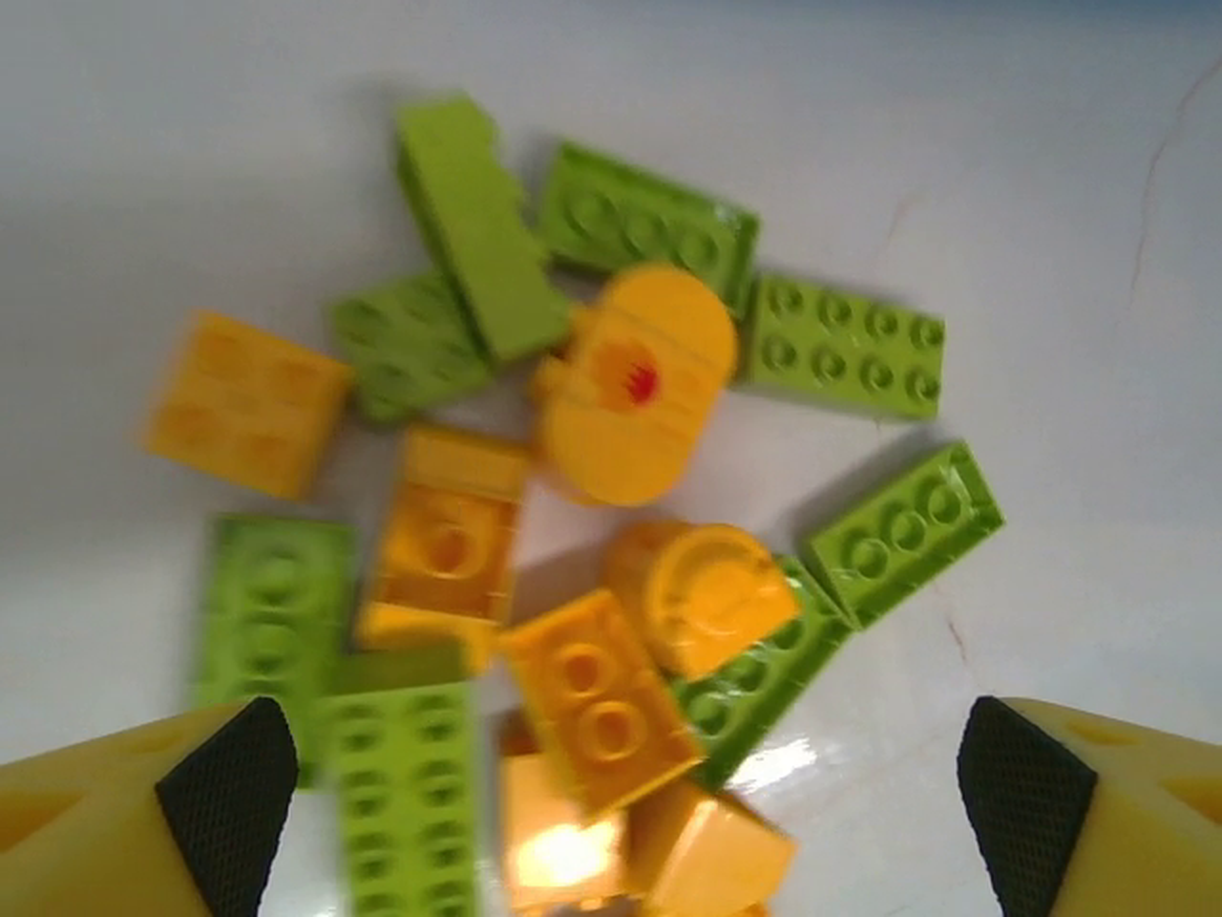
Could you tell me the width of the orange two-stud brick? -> around 1.3 inches
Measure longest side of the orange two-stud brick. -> around 2.0 inches
